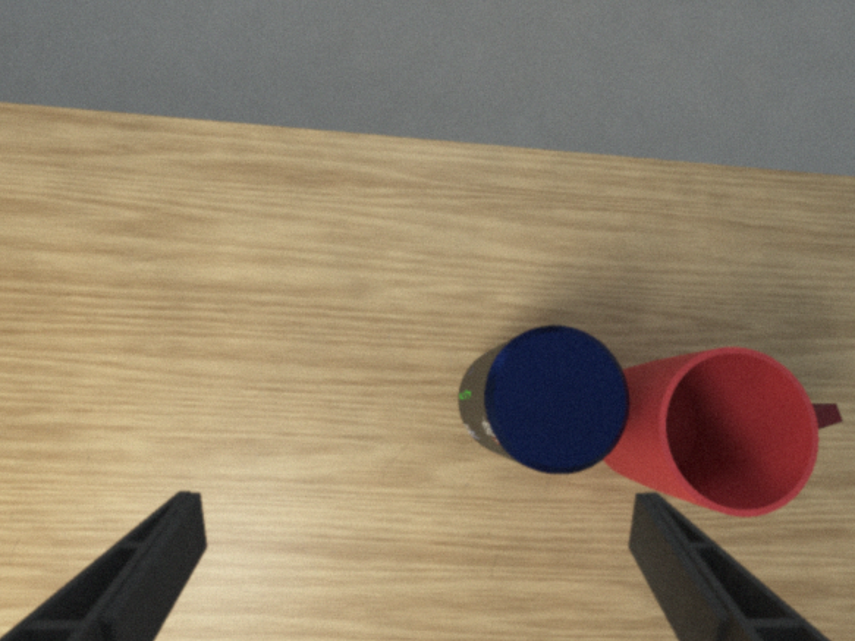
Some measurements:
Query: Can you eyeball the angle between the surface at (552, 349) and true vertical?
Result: 90°.
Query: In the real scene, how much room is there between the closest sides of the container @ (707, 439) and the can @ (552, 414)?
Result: 1.7cm.
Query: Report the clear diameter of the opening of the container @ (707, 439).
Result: 7.9cm.
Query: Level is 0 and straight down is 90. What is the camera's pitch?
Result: 80°.
